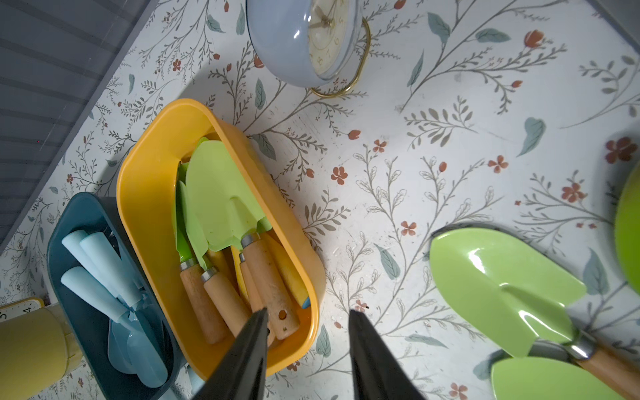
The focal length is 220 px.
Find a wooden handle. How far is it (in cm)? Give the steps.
Pixel: (283, 317)
Endpoints: (259, 294), (283, 284)
Span in pixels = sqrt((283 - 259)**2 + (294 - 284)**2) = 26 px
True span ~ 2.2 cm
Depth = focal length * true span / span in pixels = 220 * 2.2 / 26 = 18.6 cm
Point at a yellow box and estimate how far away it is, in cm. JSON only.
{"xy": [185, 121], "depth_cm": 23.4}
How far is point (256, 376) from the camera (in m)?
0.080
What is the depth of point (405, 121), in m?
0.203
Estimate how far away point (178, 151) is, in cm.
26.6
